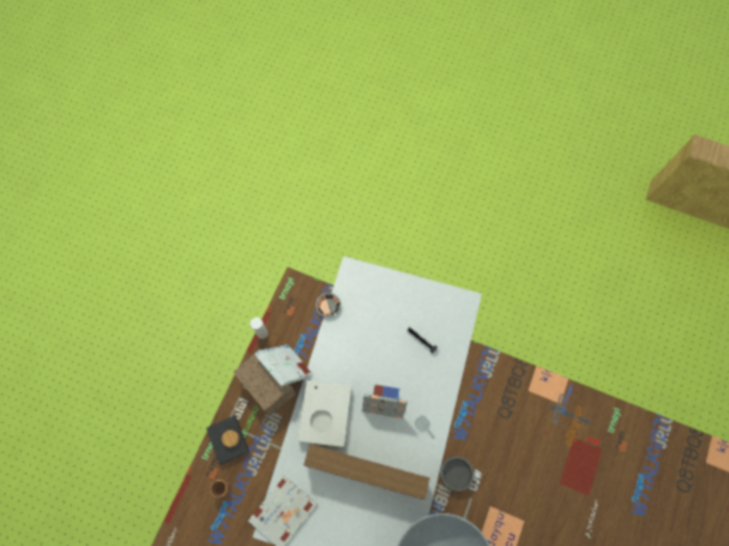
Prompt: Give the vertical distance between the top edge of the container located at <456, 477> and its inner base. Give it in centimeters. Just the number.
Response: 2.4

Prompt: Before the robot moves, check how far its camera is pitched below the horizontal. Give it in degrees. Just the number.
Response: 69

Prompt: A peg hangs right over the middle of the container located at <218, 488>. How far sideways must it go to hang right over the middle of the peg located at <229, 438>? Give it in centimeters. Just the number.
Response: 9.2

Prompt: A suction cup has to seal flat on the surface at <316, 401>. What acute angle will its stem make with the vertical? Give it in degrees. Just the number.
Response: 0

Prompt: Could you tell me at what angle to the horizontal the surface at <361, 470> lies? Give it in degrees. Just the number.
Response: 0

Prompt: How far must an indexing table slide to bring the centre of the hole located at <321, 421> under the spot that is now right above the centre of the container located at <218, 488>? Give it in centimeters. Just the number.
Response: 22.5

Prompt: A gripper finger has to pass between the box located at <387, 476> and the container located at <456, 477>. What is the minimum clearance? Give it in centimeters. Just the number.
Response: 2.8

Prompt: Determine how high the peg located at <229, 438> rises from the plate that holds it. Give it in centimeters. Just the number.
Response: 1.7

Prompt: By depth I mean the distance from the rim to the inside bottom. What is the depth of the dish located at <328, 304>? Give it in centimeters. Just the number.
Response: 1.0

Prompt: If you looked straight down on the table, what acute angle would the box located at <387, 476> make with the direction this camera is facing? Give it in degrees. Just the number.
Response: 77

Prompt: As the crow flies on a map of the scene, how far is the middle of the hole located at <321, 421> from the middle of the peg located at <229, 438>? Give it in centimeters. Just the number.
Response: 17.6

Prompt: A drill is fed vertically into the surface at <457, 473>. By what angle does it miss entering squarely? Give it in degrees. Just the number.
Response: 0

